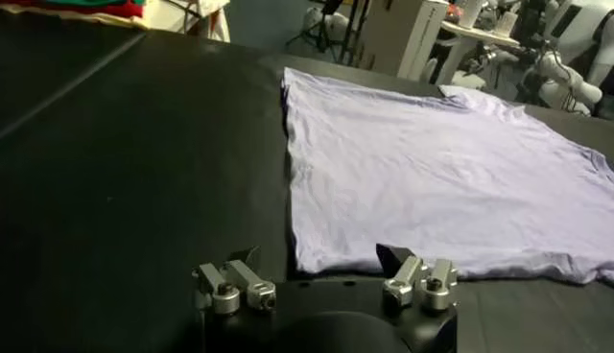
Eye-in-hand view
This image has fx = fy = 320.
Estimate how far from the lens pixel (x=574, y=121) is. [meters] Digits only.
0.703
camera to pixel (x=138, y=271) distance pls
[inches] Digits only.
8.9
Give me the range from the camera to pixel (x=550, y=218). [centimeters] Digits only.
38.6
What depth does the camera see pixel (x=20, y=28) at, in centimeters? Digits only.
48.8
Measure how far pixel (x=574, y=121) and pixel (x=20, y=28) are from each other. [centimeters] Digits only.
107.5
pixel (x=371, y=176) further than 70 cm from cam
Nope
